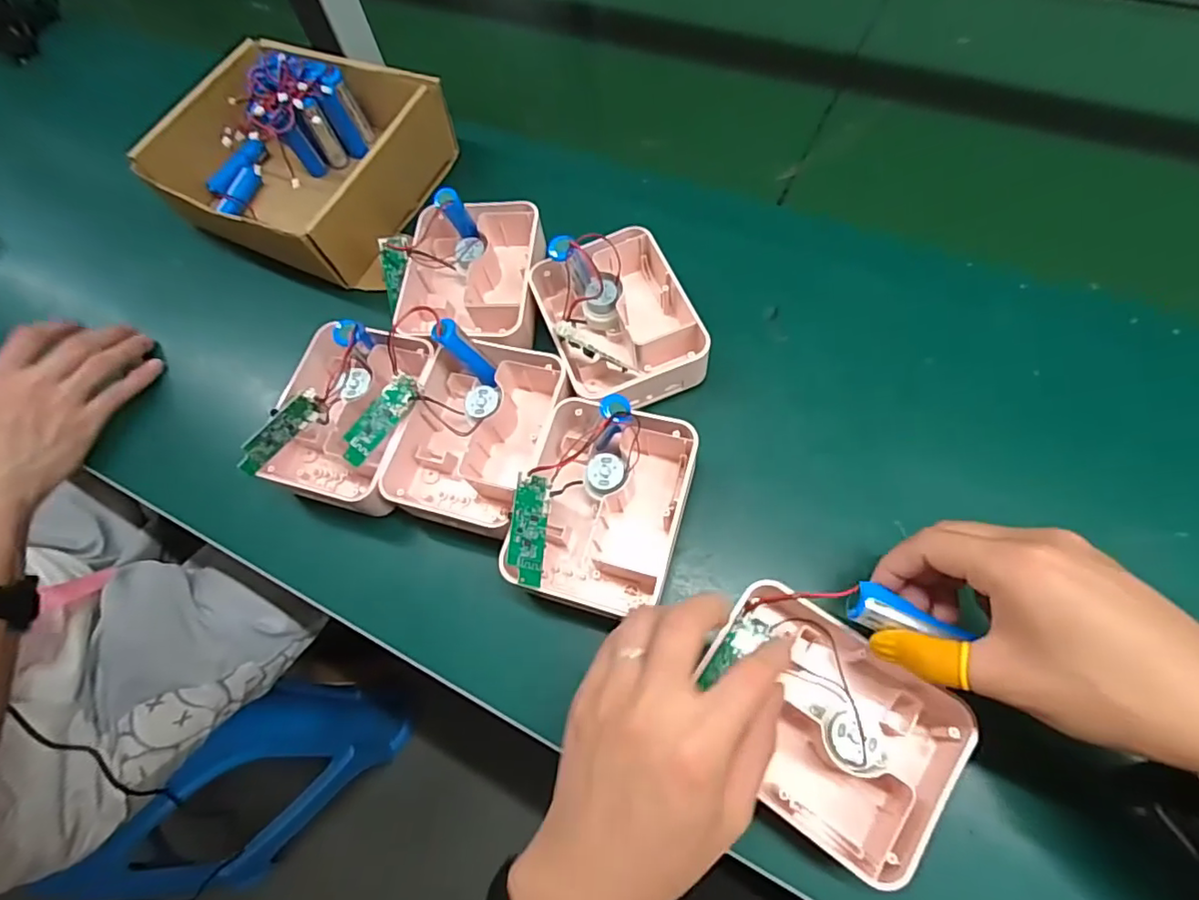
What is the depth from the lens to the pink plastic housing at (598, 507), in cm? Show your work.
Opposite edges: (634, 408), (573, 607)
Real span parallel to the image plane ≈ 13.3 cm
Apparent span = √((634 − 573)² + (607 − 408)²) = 208 px
Focal length ≈ 590 px
Depth = focal length × real span / apparent span = 590 × 13.3 / 208 = 37.7 cm
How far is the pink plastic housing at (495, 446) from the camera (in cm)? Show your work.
Opposite edges: (513, 348), (435, 521)
Real span parallel to the image plane ≈ 13.2 cm
Apparent span = √((513 − 435)² + (521 − 348)²) = 190 px
Depth = focal length × real span / apparent span = 590 × 13.2 / 190 = 41.0 cm
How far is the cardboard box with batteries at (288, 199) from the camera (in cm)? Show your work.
Opposite edges: (181, 97), (427, 199)
Real span parallel to the image plane ≈ 24.1 cm
Apparent span = √((427 − 181)² + (199 − 97)²) = 266 px
Depth = focal length × real span / apparent span = 590 × 24.1 / 266 = 53.5 cm
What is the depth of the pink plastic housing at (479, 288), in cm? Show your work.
Opposite edges: (396, 307), (536, 307)
Real span parallel to the image plane ≈ 11.1 cm
Apparent span = 536 − 396 = 140 px
Depth = focal length × real span / apparent span = 590 × 11.1 / 140 = 46.8 cm
